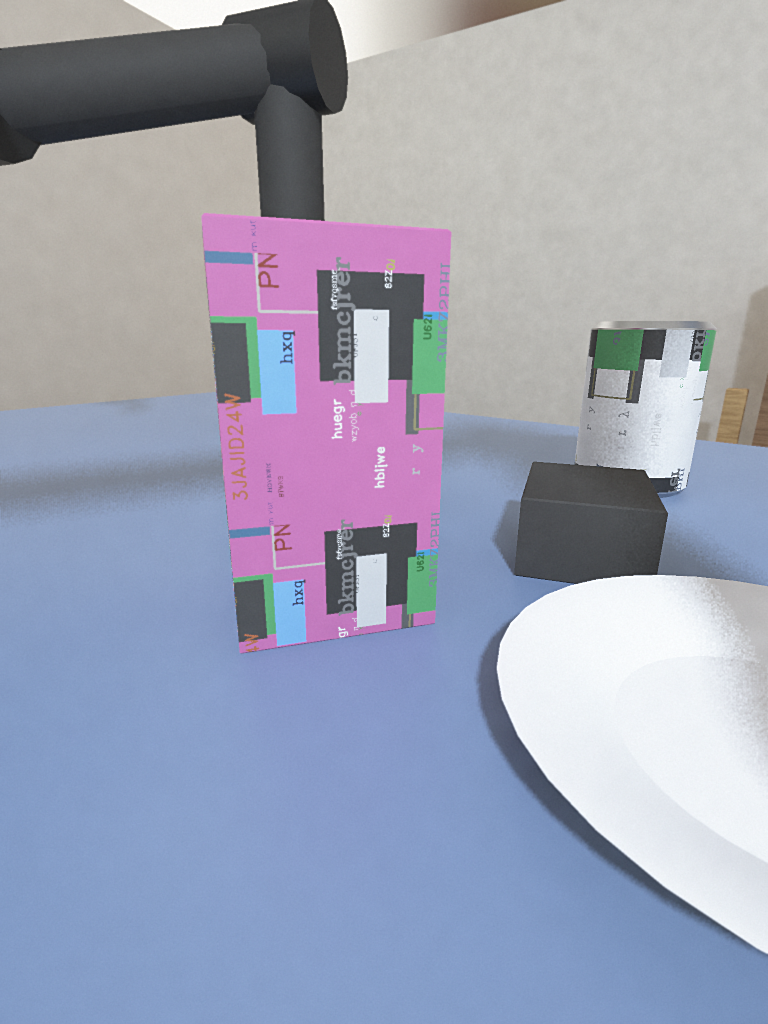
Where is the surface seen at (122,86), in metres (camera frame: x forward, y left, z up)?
(0.441, 0.213, 0.346)

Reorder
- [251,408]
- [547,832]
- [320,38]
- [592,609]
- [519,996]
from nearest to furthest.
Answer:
[519,996] < [547,832] < [251,408] < [592,609] < [320,38]

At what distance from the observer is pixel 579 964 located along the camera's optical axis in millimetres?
92

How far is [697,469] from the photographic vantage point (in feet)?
1.423

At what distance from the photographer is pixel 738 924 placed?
0.082m

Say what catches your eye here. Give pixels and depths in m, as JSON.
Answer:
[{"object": "box", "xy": [588, 523], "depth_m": 0.223}]

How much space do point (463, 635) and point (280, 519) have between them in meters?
0.077

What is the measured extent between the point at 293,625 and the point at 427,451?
7.3 centimetres

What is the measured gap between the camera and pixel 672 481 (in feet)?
1.150

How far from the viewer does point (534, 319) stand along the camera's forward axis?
3511 millimetres

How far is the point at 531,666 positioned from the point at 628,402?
24.7 cm

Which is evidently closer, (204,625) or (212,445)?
(204,625)

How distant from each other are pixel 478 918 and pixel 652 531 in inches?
6.36

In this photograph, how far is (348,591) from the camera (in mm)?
185

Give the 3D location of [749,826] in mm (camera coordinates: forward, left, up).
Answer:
(114, -77, -66)

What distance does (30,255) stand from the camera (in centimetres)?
283.0

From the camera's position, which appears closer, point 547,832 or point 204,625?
point 547,832

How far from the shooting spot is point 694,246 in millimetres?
2981
